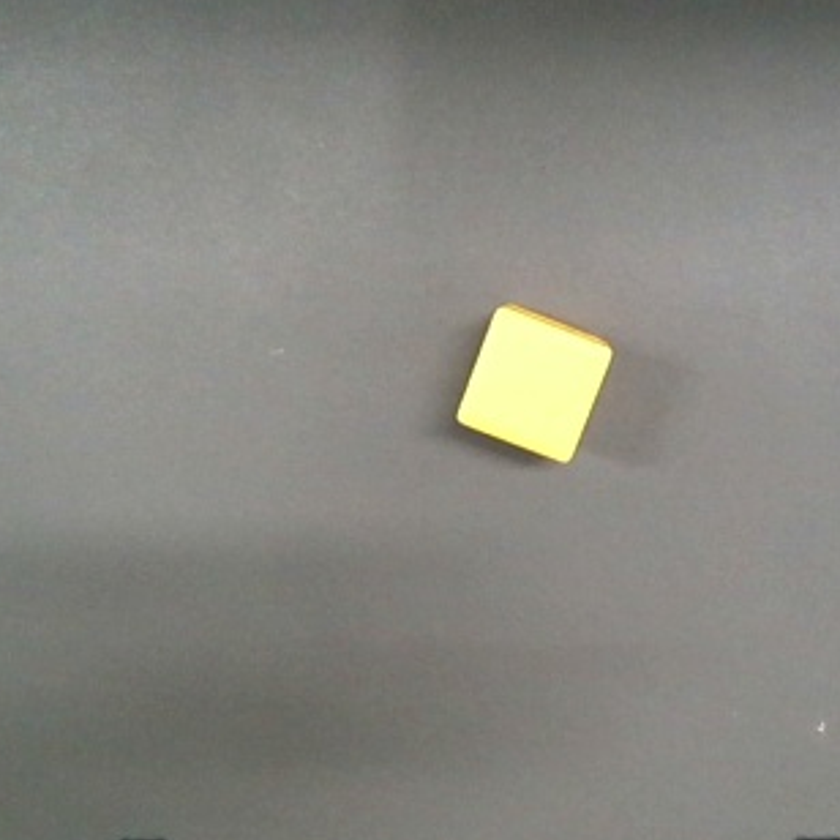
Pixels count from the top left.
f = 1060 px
Jaw opening for the block? Roughly is fine. Reply in plain English. That'd be about 0.05m.
What's the range from the camera to the block? Roughly is fine. Reply in plain English. That's 0.43m.
